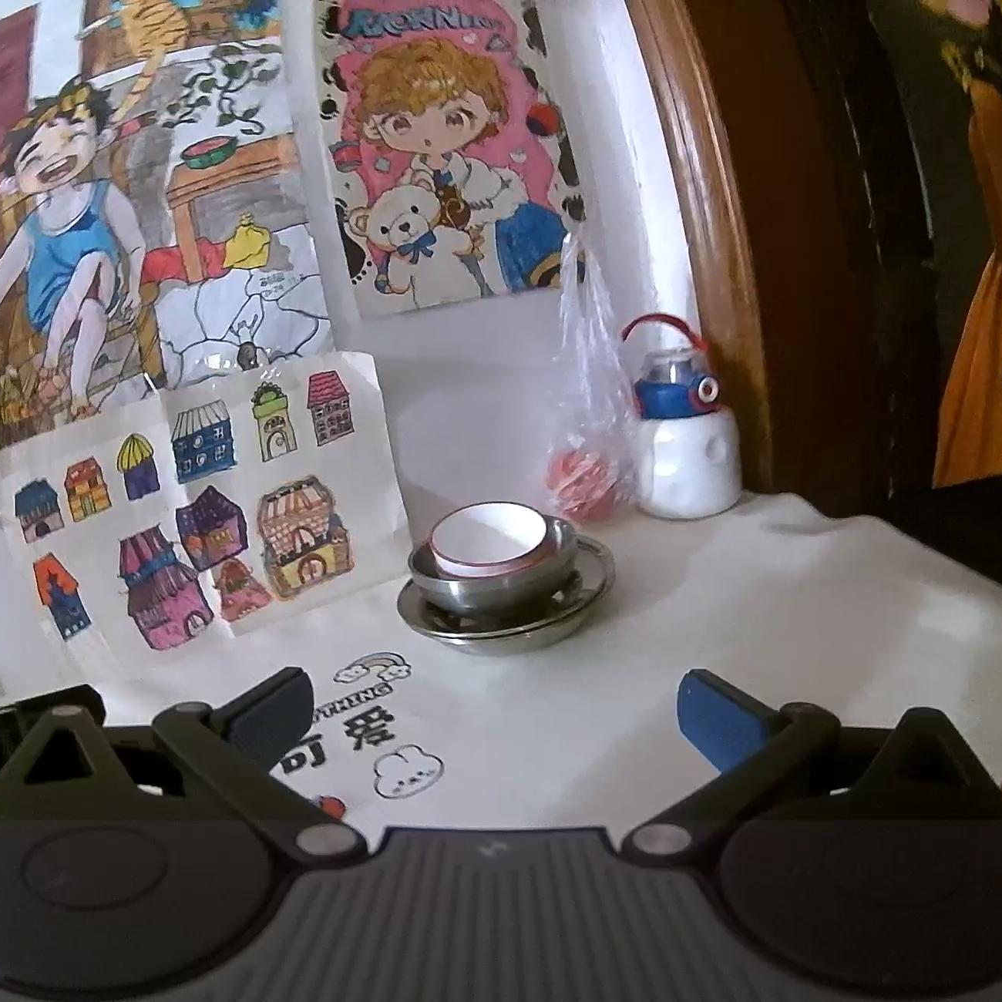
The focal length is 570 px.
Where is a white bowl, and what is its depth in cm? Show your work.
Location: (495, 537)
Edges: (433, 552), (547, 524)
Size in the image = sqrt((547 - 433)**2 + (552 - 524)**2) = 117 px
Actual size ~ 8.8 cm
Depth = focal length * actual size / size in the image = 570 * 8.8 / 117 = 42.9 cm
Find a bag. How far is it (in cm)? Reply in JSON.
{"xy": [589, 482], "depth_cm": 54.1}
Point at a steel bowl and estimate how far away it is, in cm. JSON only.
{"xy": [469, 596], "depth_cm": 38.8}
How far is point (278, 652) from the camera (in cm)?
45.4
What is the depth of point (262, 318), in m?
0.438
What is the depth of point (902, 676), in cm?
27.2
